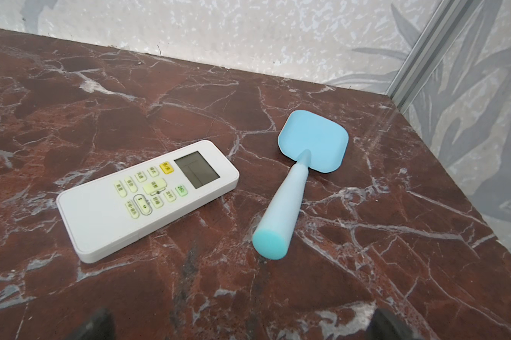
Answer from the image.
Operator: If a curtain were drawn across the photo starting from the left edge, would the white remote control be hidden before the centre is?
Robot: yes
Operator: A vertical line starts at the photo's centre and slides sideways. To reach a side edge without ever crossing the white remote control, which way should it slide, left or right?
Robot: right
